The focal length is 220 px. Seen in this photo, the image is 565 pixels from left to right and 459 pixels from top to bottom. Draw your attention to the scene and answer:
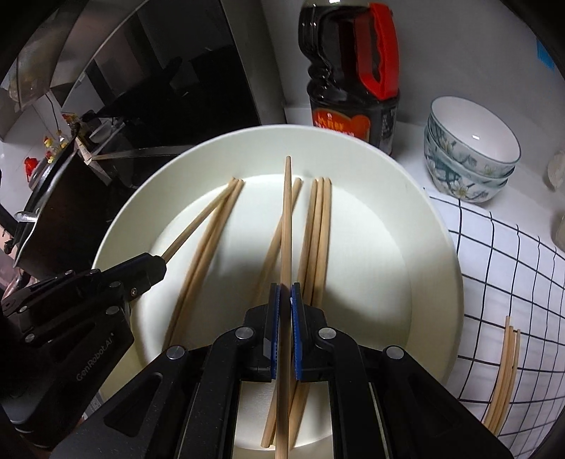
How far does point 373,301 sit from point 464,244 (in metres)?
0.122

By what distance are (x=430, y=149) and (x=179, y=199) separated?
280mm

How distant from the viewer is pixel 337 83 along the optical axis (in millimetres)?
156

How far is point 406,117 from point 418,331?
0.269 metres

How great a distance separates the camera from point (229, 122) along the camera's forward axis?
0.886 feet

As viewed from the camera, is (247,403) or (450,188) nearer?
(247,403)

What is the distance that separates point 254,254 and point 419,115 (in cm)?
27.9

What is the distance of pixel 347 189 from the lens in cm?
19.3

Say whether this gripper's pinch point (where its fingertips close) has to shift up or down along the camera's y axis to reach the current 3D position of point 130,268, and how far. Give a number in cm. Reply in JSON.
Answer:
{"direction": "up", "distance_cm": 1.9}

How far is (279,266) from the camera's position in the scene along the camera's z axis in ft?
0.566

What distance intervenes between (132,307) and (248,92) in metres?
0.278

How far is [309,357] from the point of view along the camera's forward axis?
7.0 cm

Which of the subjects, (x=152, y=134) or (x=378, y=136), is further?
(x=152, y=134)

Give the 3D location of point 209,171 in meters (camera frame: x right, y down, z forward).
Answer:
(-0.081, -0.075, 0.218)

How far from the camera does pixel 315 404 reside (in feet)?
0.388

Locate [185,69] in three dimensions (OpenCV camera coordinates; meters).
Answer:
(-0.132, -0.230, 0.200)

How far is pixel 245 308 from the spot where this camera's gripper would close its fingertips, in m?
0.049

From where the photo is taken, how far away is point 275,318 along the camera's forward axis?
0.295ft

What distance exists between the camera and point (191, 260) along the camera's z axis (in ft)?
0.644

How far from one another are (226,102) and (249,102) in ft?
0.119

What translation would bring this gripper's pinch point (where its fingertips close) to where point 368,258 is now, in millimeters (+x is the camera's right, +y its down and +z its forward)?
(67, -22, 35)

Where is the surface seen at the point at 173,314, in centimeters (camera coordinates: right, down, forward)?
(-9.8, 6.5, 16.6)

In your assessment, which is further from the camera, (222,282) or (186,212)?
(186,212)

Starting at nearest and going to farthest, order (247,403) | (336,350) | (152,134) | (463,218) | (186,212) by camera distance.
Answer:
(336,350) < (247,403) < (463,218) < (186,212) < (152,134)

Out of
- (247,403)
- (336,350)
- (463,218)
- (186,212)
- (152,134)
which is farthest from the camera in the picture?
(152,134)

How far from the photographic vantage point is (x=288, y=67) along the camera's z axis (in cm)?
24.0

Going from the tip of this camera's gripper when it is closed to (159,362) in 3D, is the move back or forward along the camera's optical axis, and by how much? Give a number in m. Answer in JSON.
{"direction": "back", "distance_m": 0.073}
